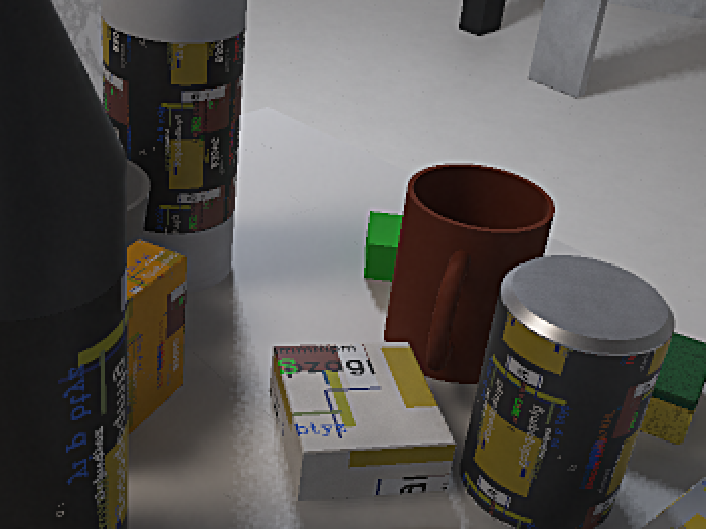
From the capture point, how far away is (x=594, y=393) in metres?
0.423

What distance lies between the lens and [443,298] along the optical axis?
19.80 inches

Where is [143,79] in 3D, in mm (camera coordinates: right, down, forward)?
(-108, -95, 542)

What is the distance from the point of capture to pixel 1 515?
34.9cm

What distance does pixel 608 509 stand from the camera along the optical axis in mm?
474

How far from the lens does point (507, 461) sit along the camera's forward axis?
0.453m

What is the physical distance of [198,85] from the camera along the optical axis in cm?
54.7

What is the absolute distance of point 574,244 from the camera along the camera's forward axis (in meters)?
2.177

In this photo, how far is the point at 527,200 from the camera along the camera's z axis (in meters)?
0.574

